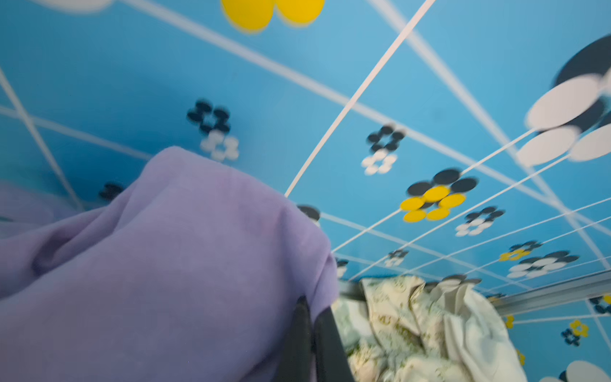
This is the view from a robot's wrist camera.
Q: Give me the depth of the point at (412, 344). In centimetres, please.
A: It's 50.2 centimetres away.
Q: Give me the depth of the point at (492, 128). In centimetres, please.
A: It's 23.4 centimetres away.
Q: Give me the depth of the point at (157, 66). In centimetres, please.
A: It's 18.4 centimetres away.
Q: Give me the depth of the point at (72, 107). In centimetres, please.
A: It's 21.1 centimetres away.
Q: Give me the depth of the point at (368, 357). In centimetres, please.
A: It's 44.0 centimetres away.
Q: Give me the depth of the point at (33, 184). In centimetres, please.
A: It's 28.7 centimetres away.
